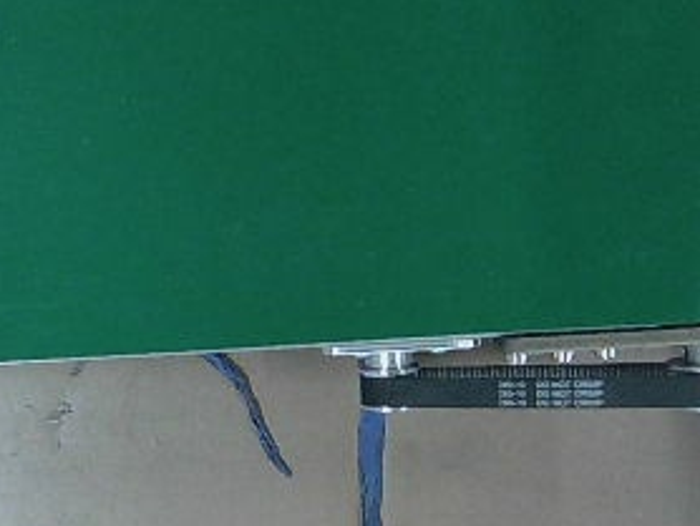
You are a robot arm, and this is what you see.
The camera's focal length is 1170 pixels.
(1) How much extra distance from the camera does pixel <462, 494> have compared with pixel <527, 157>?
[1] 0.7 inches [2] 6.7 inches [3] 1.5 inches [4] 3.1 inches
Solution: 4
(2) Which is the more faraway one, pixel <59, 328> or pixel <313, 446>?
[1] pixel <59, 328> [2] pixel <313, 446>
Solution: 2
(3) what is distance of pixel <175, 252> to the camera
[1] 9.6 inches [2] 6.5 inches [3] 14.2 inches [4] 21.1 inches
Solution: 3
